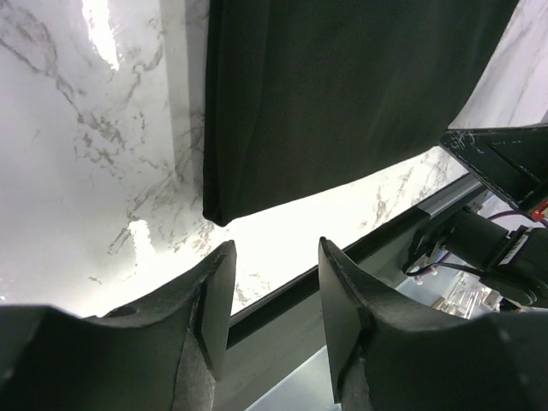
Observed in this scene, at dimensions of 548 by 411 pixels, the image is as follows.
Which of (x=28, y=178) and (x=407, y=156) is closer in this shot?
(x=28, y=178)

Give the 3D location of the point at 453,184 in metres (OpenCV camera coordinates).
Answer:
(0.213, -0.028, 0.408)

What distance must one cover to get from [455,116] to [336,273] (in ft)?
0.723

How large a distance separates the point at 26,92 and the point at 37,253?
0.054 meters

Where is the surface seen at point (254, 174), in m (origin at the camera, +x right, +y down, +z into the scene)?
(-0.011, -0.015, 0.151)

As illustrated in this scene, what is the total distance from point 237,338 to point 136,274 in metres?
0.117

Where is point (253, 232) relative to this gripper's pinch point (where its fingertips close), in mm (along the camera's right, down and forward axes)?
(-12, -4, 40)

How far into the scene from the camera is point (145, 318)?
6.7 cm

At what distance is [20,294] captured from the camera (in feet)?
0.385

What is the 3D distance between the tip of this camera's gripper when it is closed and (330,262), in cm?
3.6

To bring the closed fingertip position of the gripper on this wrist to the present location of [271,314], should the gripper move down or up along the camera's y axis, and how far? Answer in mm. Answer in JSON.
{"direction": "down", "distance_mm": 64}

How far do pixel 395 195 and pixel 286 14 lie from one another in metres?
0.211

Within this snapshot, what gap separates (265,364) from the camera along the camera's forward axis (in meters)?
0.291

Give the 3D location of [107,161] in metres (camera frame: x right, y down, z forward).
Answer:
(-0.058, -0.016, 0.114)

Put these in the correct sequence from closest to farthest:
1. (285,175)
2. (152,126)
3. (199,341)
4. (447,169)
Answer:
(199,341) → (152,126) → (285,175) → (447,169)

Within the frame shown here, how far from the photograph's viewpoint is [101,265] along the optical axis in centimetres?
13.3

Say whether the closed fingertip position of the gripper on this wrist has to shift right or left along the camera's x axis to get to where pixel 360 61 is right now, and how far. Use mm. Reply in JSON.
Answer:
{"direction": "right", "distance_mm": 40}

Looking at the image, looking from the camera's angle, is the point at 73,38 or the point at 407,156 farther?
the point at 407,156

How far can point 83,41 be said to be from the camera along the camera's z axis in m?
0.092

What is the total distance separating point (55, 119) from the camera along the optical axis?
97mm

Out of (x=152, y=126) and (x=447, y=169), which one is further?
(x=447, y=169)

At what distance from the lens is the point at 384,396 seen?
2.52 inches

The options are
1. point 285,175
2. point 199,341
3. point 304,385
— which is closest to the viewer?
point 199,341

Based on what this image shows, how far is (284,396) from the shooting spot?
370 millimetres

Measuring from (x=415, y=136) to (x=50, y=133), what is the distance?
8.61 inches

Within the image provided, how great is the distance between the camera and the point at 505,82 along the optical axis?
0.335 metres

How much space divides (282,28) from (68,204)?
0.098m
